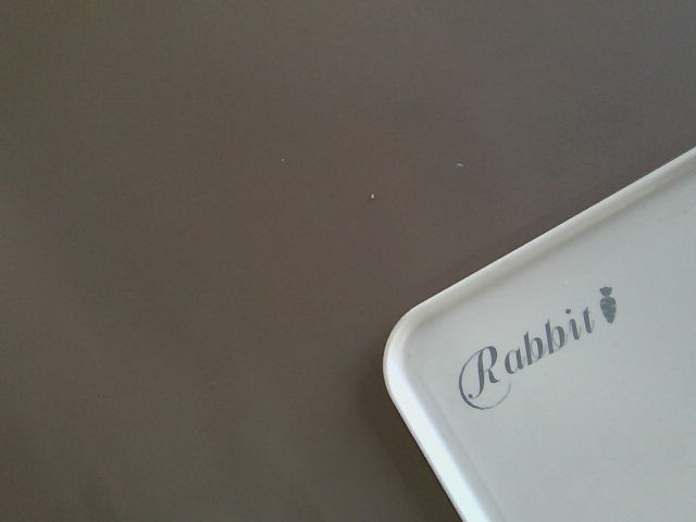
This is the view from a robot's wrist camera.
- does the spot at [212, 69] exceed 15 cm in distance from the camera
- yes
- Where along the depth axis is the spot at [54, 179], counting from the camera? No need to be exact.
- roughly 30 cm
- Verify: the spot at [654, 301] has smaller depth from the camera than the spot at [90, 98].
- yes
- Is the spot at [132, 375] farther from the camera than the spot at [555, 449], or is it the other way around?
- the spot at [132, 375]
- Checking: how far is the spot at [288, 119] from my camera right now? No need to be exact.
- roughly 27 cm
